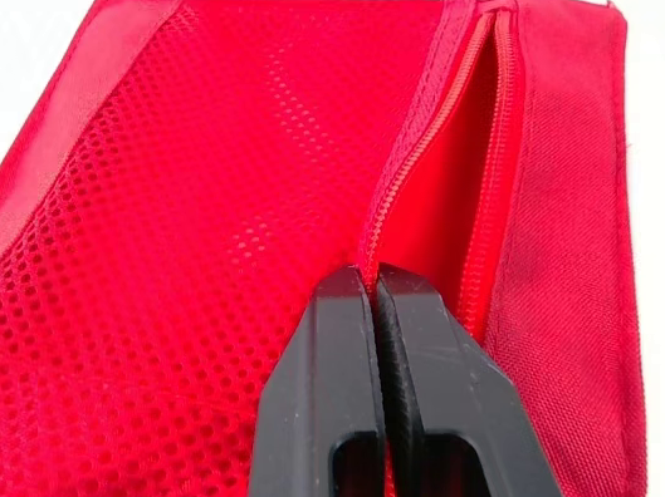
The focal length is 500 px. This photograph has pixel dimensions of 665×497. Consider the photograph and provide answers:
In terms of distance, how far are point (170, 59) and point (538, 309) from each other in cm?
13.1

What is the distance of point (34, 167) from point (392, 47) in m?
0.11

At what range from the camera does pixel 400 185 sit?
0.352 ft

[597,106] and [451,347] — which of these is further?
[597,106]

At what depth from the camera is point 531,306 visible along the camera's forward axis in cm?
10.1

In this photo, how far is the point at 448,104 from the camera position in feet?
0.39

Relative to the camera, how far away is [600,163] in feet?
0.39

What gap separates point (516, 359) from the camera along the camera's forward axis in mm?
96

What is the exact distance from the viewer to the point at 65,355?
0.11 m

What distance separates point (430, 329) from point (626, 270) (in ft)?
0.21

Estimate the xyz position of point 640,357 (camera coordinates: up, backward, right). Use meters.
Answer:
(-0.022, -0.101, 0.062)

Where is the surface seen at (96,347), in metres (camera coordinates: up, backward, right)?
(-0.023, -0.112, -0.054)

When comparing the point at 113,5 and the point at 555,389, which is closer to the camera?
the point at 555,389

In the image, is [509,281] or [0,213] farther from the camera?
[0,213]

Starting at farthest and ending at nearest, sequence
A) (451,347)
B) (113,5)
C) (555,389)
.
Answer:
(113,5) > (555,389) > (451,347)

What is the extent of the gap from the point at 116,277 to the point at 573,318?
0.10 m

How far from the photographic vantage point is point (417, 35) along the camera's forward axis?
0.14 metres

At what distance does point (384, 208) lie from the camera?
0.338 ft

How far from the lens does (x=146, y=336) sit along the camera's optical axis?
11.2 centimetres

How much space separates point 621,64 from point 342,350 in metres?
0.12

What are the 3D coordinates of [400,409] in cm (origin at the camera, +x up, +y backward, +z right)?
(-2.1, -6.4, 0.9)

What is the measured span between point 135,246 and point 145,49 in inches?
2.93

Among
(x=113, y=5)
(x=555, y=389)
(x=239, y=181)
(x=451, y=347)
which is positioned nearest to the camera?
(x=451, y=347)
